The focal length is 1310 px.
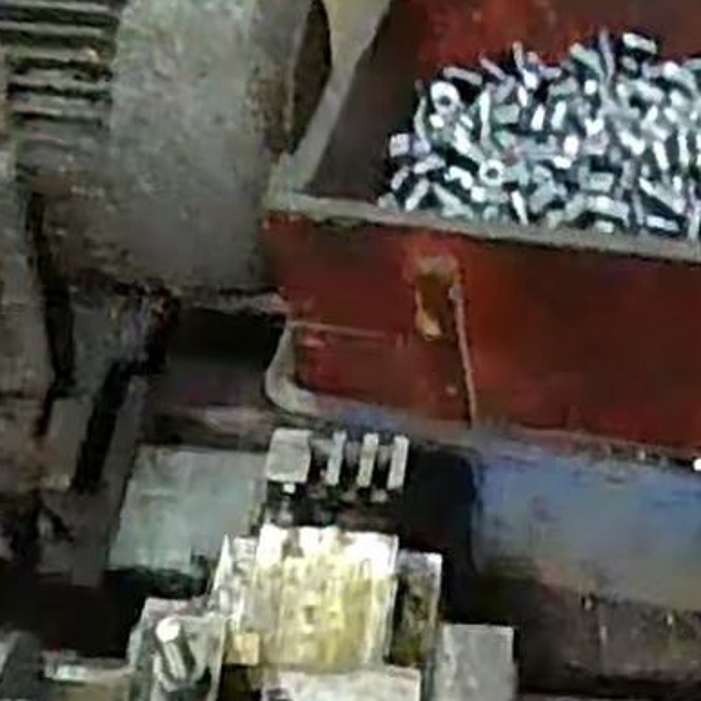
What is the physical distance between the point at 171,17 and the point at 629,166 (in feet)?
0.82

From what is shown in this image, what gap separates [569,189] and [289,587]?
0.862 feet

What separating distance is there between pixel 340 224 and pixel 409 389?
0.10 meters

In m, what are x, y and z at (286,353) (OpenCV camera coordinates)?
(-0.035, 0.002, 0.729)

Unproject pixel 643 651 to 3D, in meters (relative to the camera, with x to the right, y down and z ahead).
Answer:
(0.175, 0.179, 0.762)

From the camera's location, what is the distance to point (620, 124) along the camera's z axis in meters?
0.73

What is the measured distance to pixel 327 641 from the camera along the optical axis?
61.1 centimetres

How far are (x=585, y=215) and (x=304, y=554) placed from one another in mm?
234

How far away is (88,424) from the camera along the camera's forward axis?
802 millimetres

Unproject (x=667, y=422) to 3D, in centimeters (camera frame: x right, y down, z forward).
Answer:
(16.9, 3.8, 68.7)

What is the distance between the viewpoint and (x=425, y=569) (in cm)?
64.7

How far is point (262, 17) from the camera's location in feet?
2.32

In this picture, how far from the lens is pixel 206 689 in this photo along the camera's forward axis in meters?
0.51

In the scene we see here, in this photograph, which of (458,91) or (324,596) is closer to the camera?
(324,596)

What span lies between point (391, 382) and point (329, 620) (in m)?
0.14

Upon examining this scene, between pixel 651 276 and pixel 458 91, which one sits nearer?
pixel 651 276

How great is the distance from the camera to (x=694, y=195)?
2.266 feet

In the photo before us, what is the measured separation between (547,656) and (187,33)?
15.84 inches

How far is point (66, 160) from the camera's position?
71.2cm

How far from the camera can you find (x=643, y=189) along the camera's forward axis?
2.285ft
